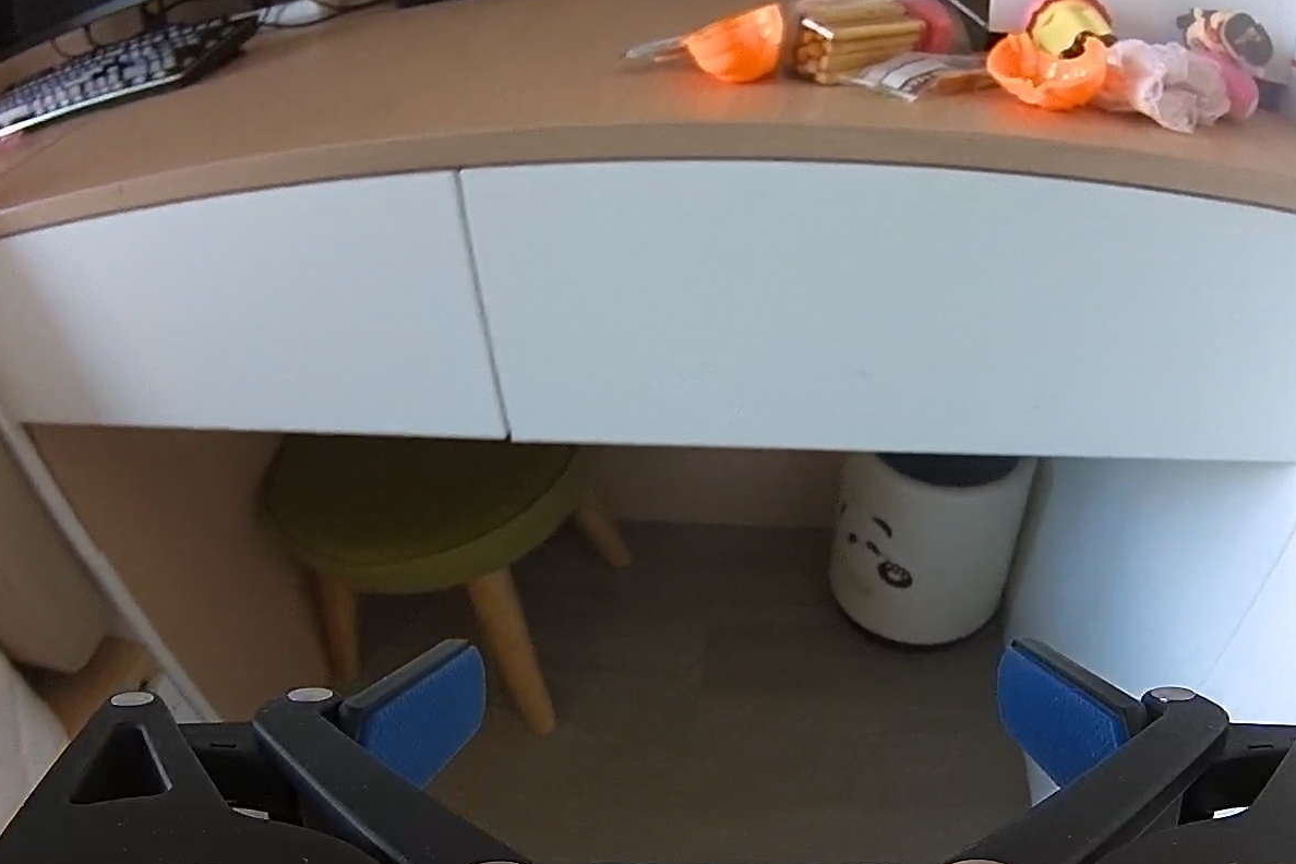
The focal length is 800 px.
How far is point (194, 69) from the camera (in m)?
0.741
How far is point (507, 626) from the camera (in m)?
1.206
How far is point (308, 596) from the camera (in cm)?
136.6
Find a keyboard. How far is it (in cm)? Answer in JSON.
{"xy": [103, 71], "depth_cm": 79.0}
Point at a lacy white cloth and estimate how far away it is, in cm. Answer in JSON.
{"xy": [1166, 83], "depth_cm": 43.7}
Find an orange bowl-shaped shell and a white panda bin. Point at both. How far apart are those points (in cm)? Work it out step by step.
Orange bowl-shaped shell: pixel (735, 45), depth ≈ 51.0 cm
White panda bin: pixel (926, 547), depth ≈ 121.0 cm
Gap across the image ≈ 52.4 cm
Depth gap = 121.0 - 51.0 = 70.0 cm
Total distance = √(gap across the image² + depth gap²) = √(52.4² + 70.0²) = 87.4 cm
